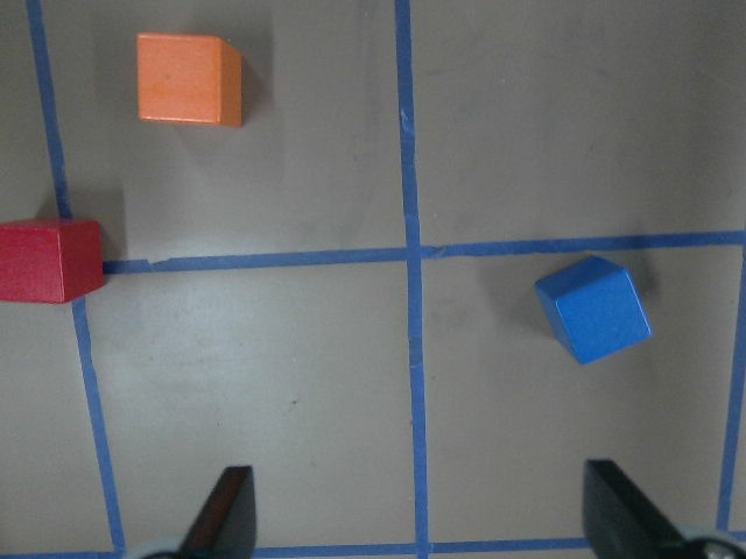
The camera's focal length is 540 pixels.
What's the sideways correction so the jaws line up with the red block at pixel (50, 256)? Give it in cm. left by 21.6 cm
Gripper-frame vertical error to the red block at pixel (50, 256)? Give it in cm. up by 5.4 cm
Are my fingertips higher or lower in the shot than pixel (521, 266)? lower
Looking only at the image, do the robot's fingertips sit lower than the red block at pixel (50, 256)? yes
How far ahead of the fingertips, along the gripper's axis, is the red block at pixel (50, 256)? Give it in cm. roughly 18.1 cm
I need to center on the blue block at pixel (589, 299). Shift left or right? right
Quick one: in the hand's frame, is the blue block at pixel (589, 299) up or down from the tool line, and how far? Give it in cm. up by 2.8 cm
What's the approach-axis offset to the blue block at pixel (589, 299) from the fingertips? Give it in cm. roughly 17.9 cm
